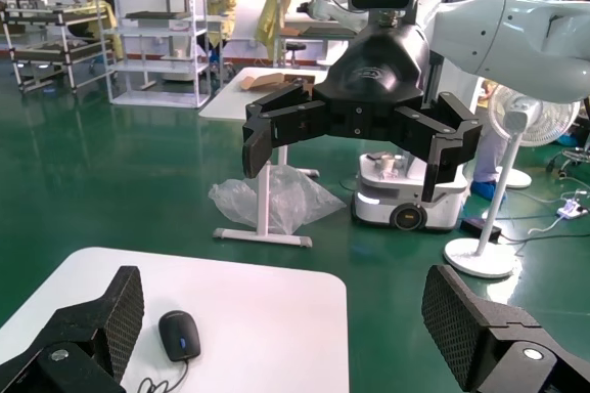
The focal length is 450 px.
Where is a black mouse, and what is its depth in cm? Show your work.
Pixel: (179, 334)
Opposite edges: (162, 340), (197, 331)
Apparent span = sqrt((197 - 162)**2 + (340 - 331)**2) = 36 px
Actual span ~ 5.2 cm
Depth = focal length * actual span / apparent span = 450 * 5.2 / 36 = 65.0 cm
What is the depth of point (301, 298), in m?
0.776
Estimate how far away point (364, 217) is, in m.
1.839
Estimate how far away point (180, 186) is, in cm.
232.3
